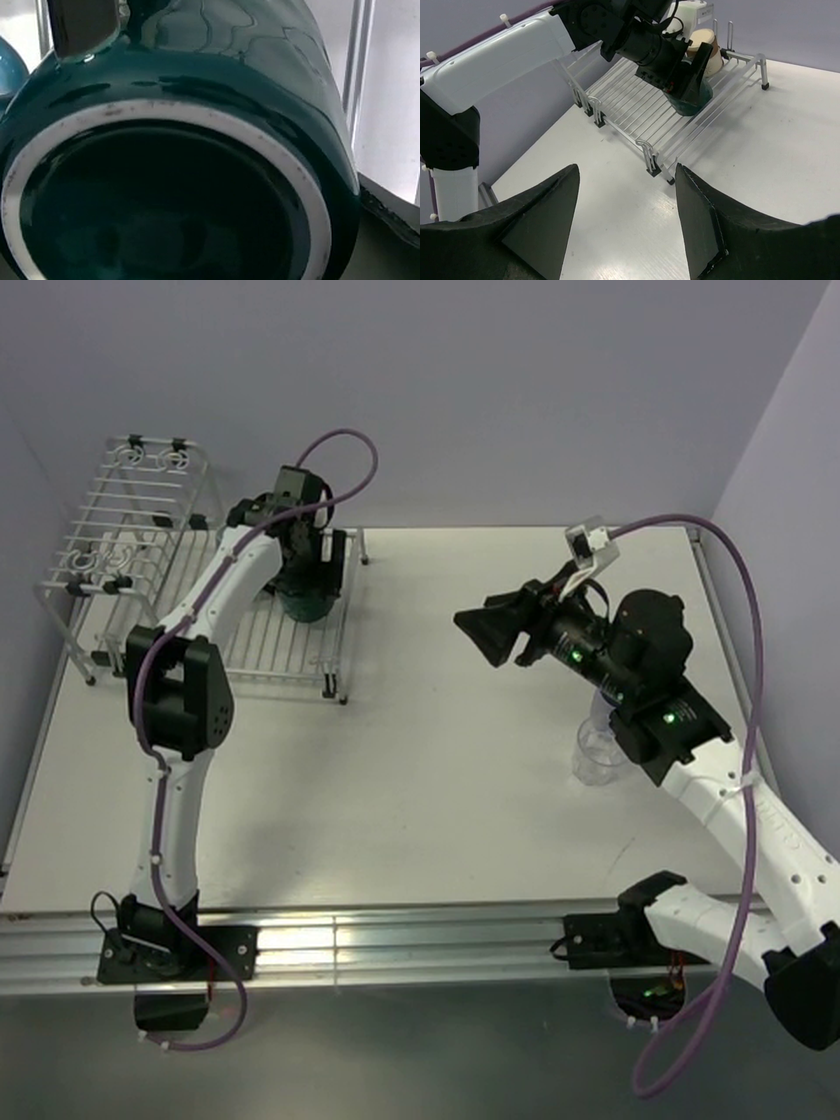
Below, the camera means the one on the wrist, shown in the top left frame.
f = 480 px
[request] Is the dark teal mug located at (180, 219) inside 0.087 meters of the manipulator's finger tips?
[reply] Yes
